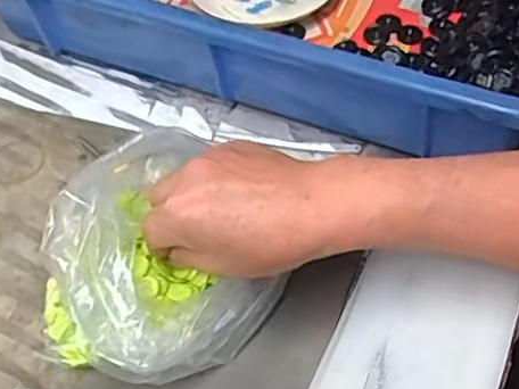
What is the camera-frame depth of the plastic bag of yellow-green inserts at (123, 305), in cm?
35.8
